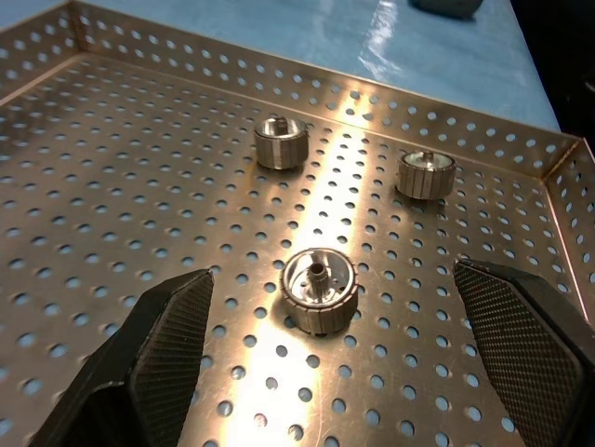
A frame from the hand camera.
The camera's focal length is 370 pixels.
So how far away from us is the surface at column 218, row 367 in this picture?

It's 16.0 cm away.

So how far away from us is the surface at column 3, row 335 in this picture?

It's 15.7 cm away.

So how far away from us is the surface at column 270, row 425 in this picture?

It's 15.0 cm away.

